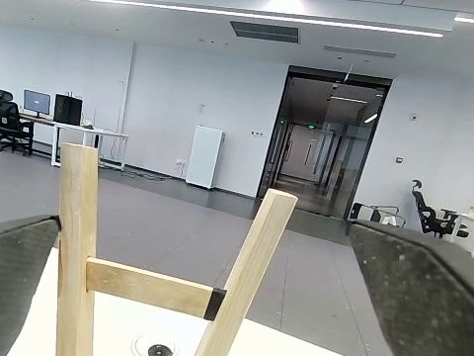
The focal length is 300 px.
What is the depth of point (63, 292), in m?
0.241
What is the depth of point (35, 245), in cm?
8.1
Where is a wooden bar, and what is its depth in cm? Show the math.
Pixel: (272, 218)
Edge pixels: (221, 305), (244, 316)
Apparent size = √((244 - 221)² + (316 - 305)²) = 25 px
Real size ≈ 2.1 cm
Depth = focal length × real size / apparent size = 300 × 2.1 / 25 = 25.2 cm
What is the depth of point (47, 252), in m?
0.088
